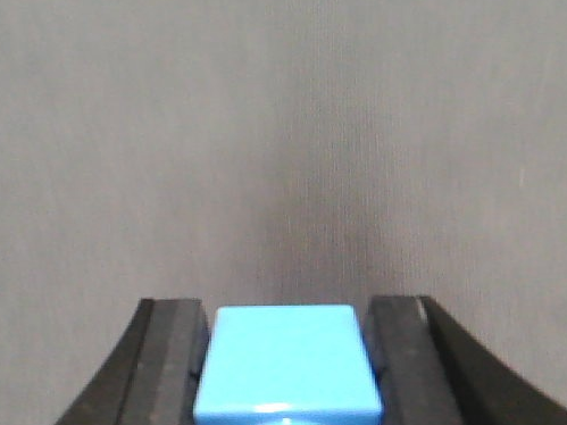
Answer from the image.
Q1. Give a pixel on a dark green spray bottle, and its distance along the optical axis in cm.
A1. The camera can't see the dark green spray bottle from here.

